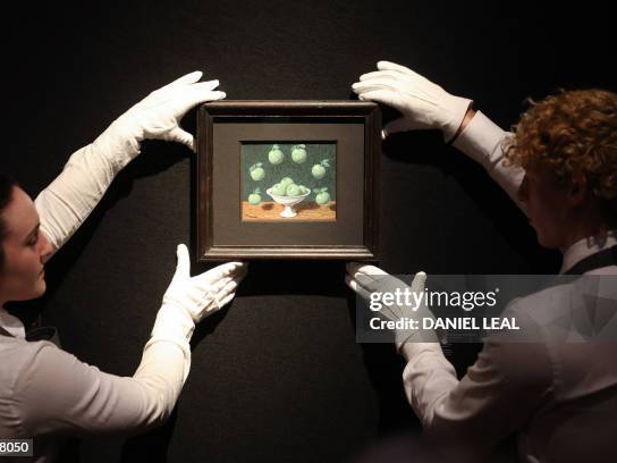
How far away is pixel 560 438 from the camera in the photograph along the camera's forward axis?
113cm

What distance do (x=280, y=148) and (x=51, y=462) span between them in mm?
830

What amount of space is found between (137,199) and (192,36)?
1.33 ft

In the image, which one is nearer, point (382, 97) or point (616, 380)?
point (616, 380)

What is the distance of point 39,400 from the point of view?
114cm

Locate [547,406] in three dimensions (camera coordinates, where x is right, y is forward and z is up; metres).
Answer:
(0.40, 1.12, -0.29)

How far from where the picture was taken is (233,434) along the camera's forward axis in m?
1.65

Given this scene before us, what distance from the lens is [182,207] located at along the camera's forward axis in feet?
5.28

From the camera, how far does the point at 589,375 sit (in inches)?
42.7

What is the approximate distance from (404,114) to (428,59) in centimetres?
15

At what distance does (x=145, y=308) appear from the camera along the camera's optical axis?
163 cm

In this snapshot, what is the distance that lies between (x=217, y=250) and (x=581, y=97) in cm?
84

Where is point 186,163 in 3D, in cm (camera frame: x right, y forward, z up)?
(-29, 160, 16)

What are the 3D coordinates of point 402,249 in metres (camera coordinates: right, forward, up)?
(0.23, 1.63, -0.04)

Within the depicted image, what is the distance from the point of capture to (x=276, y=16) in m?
1.56

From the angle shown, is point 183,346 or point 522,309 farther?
point 183,346

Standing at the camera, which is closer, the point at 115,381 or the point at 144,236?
the point at 115,381

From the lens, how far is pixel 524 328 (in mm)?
1096

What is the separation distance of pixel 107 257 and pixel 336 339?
0.60 meters

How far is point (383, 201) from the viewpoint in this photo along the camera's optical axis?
1622 mm

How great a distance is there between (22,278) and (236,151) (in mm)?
552
